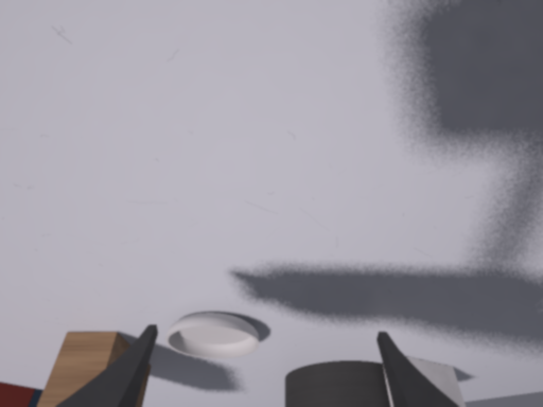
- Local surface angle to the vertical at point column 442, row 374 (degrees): 0°
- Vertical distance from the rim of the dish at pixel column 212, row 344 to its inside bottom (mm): 8mm
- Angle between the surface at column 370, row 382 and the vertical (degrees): 1°
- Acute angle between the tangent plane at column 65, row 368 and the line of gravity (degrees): 0°
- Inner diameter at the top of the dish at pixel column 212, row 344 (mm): 58mm
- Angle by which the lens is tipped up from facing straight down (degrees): 49°
